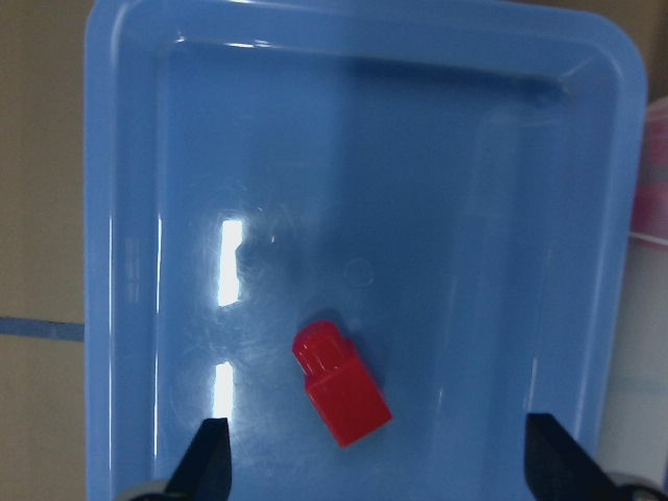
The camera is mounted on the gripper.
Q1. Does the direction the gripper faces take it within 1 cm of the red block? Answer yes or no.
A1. No.

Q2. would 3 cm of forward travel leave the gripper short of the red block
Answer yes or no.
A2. Yes.

